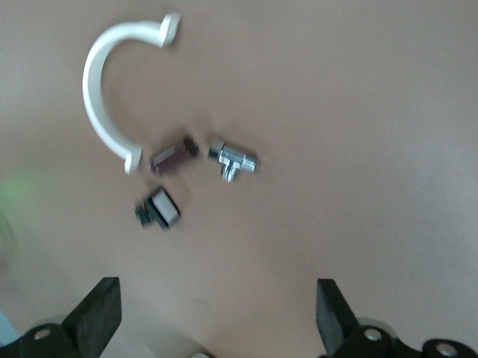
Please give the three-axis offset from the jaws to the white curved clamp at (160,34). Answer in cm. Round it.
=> 8cm to the left, 19cm up, 21cm forward
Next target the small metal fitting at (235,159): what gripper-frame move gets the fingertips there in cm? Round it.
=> 1cm to the right, 6cm up, 23cm forward
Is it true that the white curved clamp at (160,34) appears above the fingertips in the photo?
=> yes
